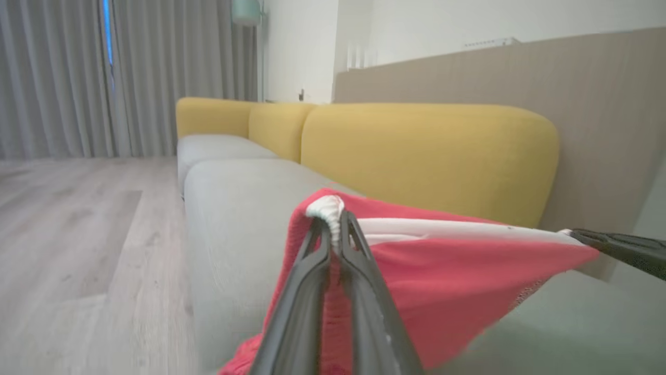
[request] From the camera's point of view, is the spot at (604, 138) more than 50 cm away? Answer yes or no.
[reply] yes
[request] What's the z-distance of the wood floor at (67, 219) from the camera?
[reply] 125.4 cm
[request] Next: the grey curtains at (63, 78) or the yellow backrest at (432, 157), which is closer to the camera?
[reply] the yellow backrest
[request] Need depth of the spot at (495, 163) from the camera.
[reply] 59.7 cm
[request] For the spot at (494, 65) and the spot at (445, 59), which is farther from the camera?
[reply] the spot at (445, 59)
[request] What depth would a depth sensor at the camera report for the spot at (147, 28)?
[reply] 250.7 cm
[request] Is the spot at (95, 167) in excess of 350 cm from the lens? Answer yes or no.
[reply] no
